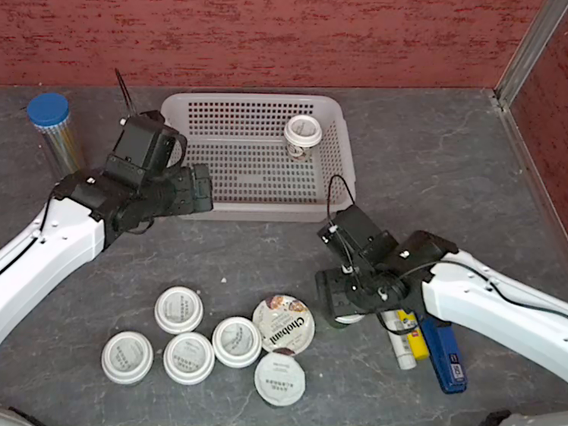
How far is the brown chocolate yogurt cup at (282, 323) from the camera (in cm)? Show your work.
Real size ≈ 8.9 cm
Edge pixels: (282, 293), (282, 353)
Apparent size = 353 - 293 = 60 px
Focal length ≈ 550 px
Distance = focal length × real size / apparent size = 550 × 8.9 / 60 = 81.6 cm
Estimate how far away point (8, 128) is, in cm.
118.3
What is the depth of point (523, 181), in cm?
109.4
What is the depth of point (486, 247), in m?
0.999
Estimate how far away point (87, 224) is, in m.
0.549
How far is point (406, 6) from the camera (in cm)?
110.6
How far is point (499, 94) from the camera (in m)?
1.265
